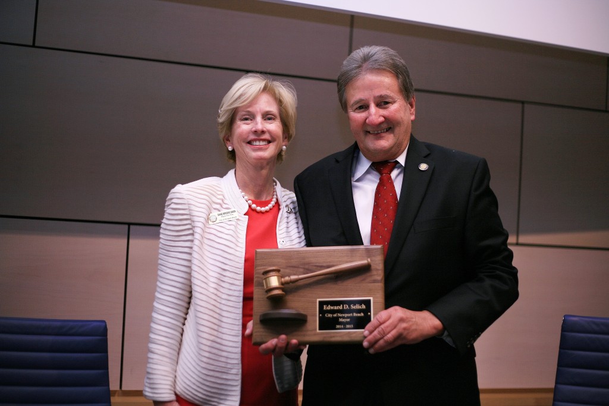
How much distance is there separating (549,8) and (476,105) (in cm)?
81

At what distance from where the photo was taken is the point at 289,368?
1691mm

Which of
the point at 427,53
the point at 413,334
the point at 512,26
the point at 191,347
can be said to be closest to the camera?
the point at 413,334

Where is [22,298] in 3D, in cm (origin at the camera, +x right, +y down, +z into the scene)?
(-153, 52, 274)

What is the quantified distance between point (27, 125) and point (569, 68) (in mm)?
3455

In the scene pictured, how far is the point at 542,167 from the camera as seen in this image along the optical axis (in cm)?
342

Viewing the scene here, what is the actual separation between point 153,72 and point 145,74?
49 millimetres

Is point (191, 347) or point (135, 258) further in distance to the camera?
point (135, 258)

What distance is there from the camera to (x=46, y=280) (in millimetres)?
2760

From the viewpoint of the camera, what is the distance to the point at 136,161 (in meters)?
2.87

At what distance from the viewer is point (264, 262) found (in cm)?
149

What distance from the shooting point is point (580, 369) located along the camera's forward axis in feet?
7.08

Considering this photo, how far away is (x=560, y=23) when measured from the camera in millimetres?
2654

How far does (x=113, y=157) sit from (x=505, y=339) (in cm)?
270

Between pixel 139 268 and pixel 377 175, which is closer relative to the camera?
pixel 377 175

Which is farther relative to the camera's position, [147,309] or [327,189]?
[147,309]

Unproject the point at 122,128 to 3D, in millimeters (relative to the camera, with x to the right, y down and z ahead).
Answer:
(-1029, -423, 2850)

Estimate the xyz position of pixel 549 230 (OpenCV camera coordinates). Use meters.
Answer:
(1.64, 0.19, 3.39)

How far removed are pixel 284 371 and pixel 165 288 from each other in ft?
1.62

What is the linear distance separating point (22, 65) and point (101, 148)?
0.61 metres

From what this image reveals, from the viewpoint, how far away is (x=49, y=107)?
9.10 ft

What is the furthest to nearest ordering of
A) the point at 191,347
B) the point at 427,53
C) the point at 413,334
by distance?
the point at 427,53
the point at 191,347
the point at 413,334

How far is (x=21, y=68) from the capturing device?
9.04 ft
